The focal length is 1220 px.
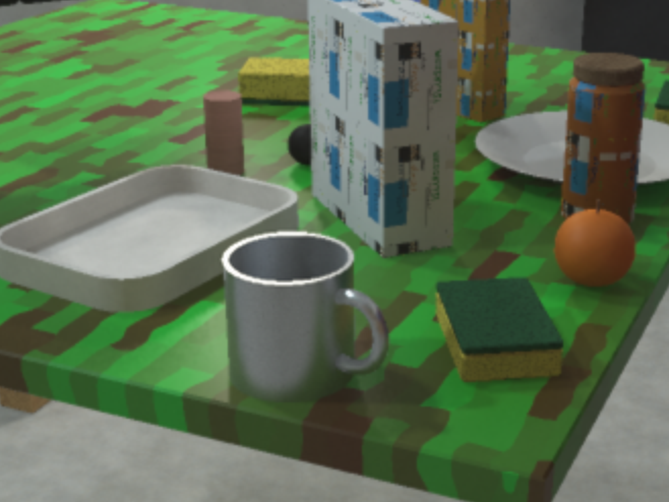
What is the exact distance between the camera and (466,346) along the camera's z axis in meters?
0.785

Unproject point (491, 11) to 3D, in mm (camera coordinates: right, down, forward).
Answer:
(164, -252, 1275)

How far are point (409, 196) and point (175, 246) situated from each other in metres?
0.194

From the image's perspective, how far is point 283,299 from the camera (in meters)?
0.749

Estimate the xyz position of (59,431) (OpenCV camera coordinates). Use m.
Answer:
(-0.526, 0.348, 2.418)

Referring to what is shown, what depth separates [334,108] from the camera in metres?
1.030

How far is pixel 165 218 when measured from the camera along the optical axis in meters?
1.061

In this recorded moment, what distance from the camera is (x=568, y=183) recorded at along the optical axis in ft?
3.374

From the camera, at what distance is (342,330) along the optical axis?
2.549ft

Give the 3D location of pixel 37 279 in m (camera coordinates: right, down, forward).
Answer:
(-0.219, 0.021, 0.933)

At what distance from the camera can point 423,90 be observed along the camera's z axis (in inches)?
37.07

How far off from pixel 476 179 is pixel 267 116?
292 mm

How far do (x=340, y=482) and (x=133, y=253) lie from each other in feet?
4.325

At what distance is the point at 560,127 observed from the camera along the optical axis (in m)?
1.263

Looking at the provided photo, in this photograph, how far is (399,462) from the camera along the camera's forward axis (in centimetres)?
73.3
